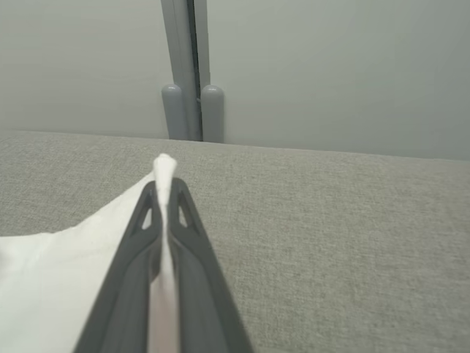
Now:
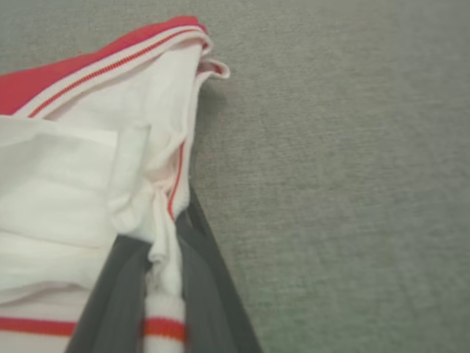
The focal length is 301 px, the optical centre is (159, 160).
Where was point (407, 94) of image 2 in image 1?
out of view
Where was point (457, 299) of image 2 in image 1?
out of view
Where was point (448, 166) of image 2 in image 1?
out of view
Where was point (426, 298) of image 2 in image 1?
out of view
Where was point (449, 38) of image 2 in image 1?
out of view
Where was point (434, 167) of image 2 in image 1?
out of view
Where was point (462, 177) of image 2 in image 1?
out of view
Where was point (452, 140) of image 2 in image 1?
out of view
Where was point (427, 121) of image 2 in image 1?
out of view
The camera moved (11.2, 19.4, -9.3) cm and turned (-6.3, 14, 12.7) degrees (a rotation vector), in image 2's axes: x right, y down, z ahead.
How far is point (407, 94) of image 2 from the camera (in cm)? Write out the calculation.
Same point in image 1: out of view, so can't triangulate
Estimated depth ≈ 12.8 cm
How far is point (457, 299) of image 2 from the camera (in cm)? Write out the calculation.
Same point in image 1: out of view, so can't triangulate
Estimated depth ≈ 8.1 cm
